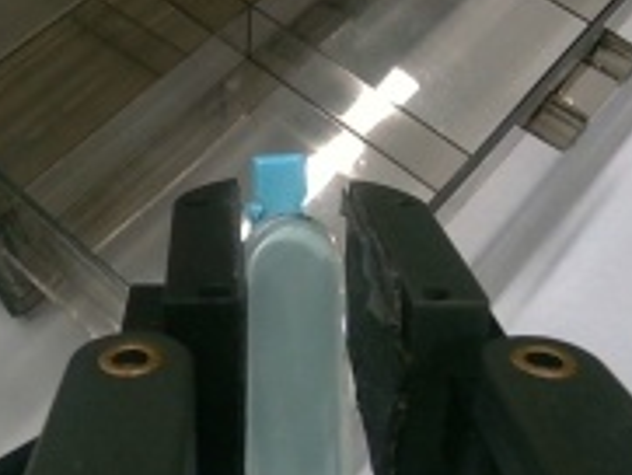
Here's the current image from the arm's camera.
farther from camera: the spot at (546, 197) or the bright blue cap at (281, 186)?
the spot at (546, 197)
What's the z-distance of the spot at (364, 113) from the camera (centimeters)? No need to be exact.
23 cm
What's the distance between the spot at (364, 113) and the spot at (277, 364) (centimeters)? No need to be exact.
15 cm
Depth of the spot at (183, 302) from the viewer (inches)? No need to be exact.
3 in
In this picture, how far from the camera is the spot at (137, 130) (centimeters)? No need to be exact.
19 cm
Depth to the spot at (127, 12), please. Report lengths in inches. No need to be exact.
10 in
